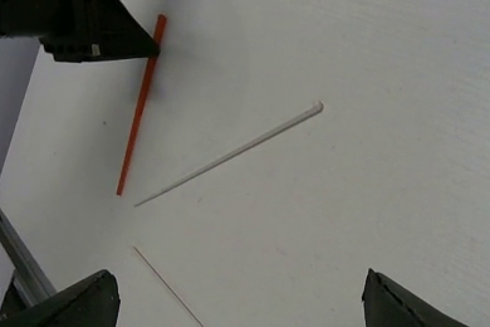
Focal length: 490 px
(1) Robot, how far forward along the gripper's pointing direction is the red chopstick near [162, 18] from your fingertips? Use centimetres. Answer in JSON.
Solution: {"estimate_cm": 39.6}
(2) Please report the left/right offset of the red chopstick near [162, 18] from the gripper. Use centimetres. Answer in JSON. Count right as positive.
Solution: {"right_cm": -9.7}
